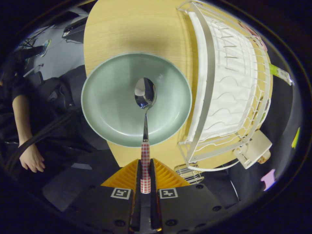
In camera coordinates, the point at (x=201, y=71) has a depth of 208 mm.
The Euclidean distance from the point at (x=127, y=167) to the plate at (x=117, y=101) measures 153 mm.
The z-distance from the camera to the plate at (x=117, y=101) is 206 mm.
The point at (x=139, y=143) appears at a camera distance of 234 mm.
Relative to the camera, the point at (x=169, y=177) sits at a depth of 90 mm.
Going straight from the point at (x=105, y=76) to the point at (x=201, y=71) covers 210 mm.
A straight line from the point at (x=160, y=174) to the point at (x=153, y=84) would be 172 mm long.
